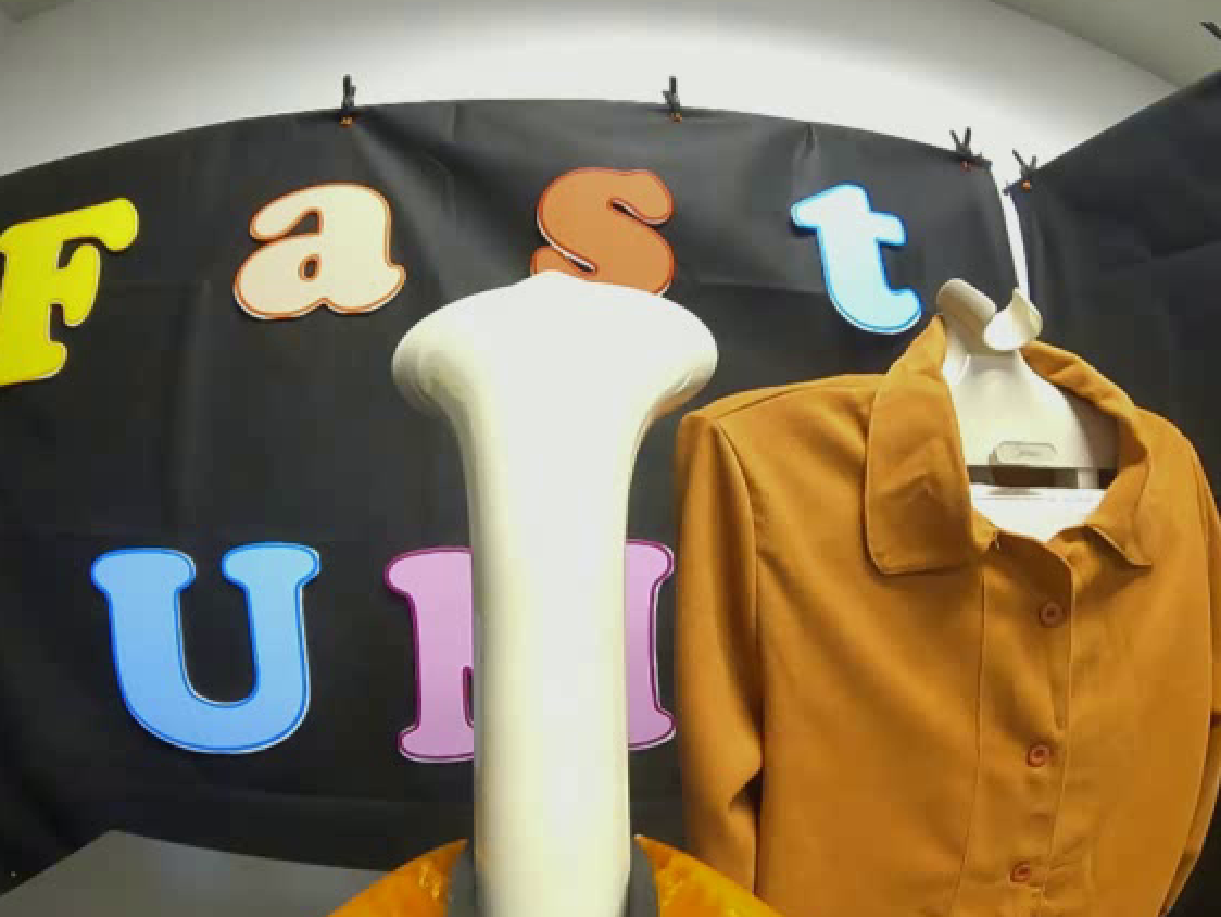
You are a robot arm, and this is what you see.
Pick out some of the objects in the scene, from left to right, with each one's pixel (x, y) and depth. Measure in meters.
1. blue letter U: [142, 587]; 0.804 m
2. white clothes hanger: [1009, 416]; 0.373 m

